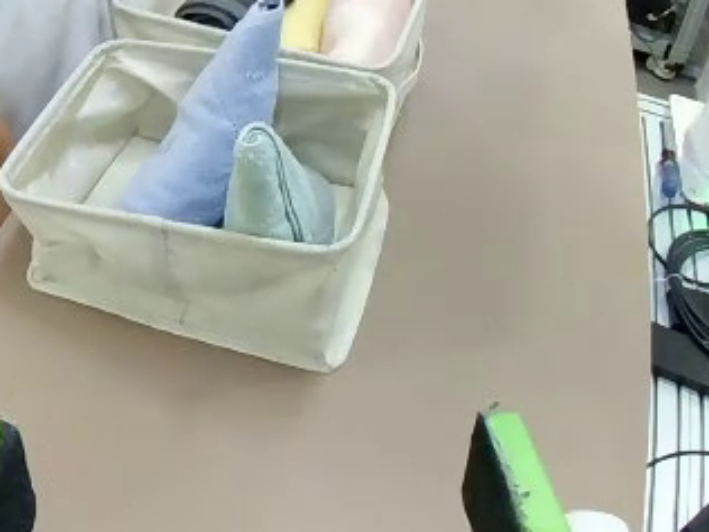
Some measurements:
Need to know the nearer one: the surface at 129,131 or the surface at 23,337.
surface at 23,337

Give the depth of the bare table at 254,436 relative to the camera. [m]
0.595

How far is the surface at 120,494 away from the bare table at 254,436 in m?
0.109

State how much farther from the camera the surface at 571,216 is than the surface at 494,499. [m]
0.671

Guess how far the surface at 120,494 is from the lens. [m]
0.547

